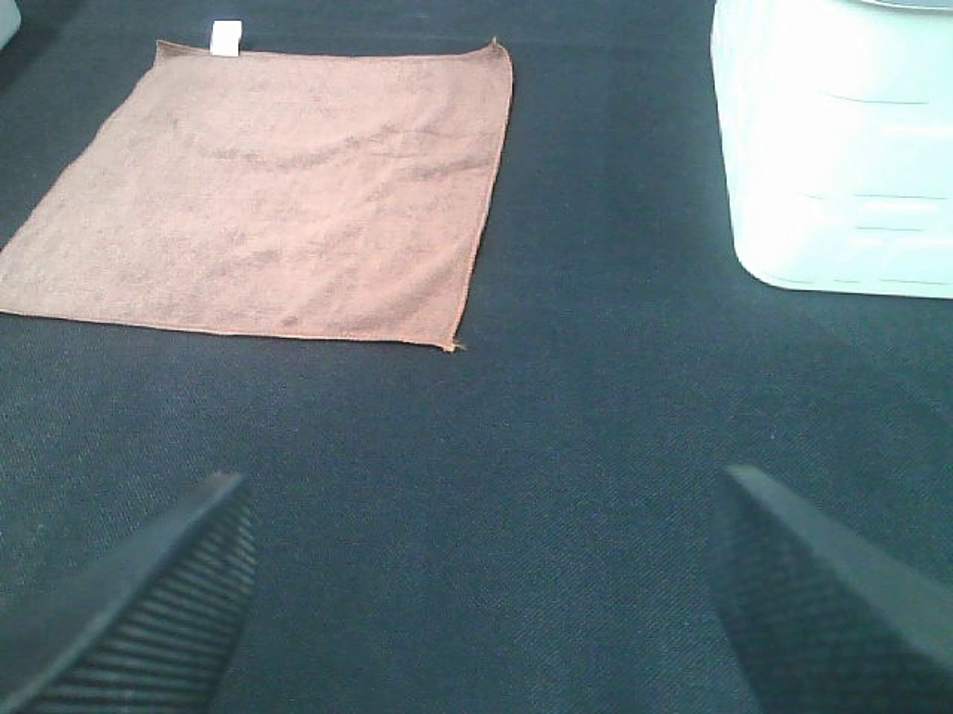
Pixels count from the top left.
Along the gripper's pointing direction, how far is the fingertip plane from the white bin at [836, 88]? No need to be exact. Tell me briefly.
0.27 metres ahead.
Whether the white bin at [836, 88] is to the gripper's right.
yep
